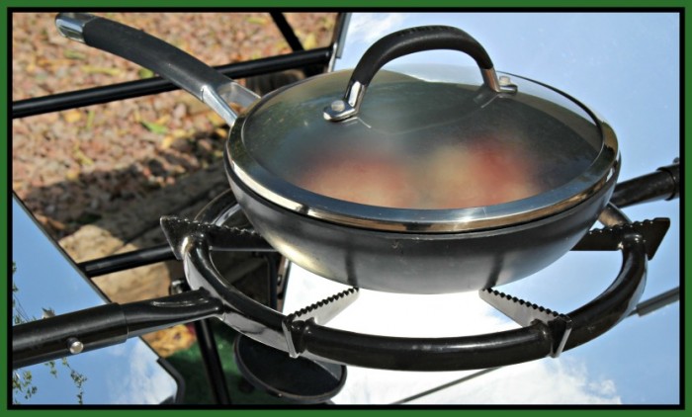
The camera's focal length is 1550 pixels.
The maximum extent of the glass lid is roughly 256 mm.
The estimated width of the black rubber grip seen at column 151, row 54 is 24 mm.
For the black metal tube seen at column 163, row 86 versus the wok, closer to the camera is the wok.
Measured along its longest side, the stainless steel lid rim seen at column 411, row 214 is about 232 mm.
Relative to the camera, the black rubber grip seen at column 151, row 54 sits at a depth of 1212 mm.
